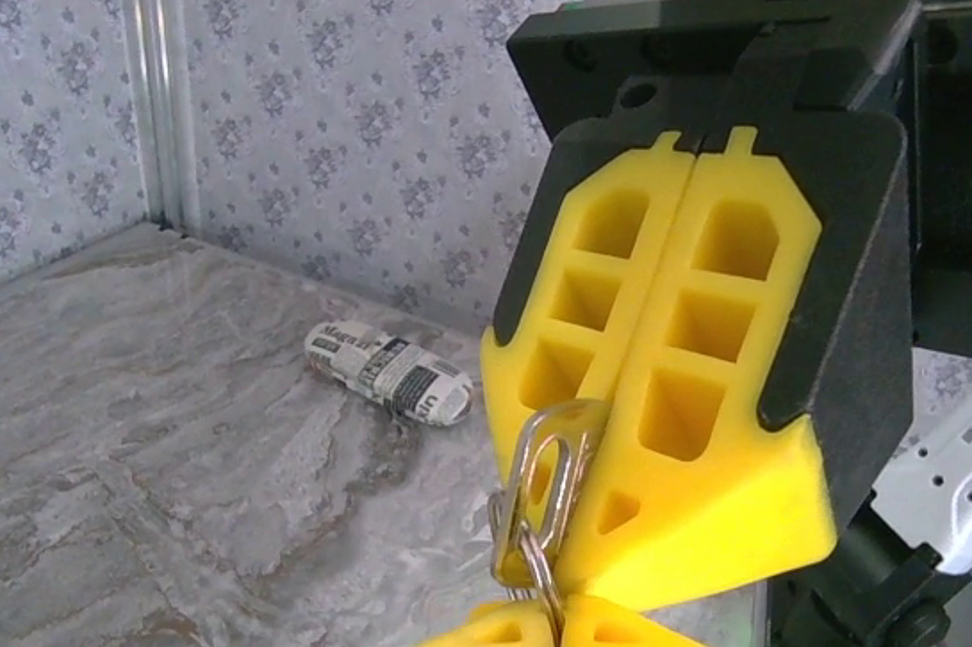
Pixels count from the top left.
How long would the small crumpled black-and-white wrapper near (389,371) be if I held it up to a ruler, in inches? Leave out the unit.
6.5
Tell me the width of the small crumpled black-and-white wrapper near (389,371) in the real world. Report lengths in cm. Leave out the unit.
6.3
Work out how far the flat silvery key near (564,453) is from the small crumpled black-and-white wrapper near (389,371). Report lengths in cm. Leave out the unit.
53.2
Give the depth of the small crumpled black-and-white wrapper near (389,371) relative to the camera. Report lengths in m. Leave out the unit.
0.603
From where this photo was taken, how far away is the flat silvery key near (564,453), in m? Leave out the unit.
0.090
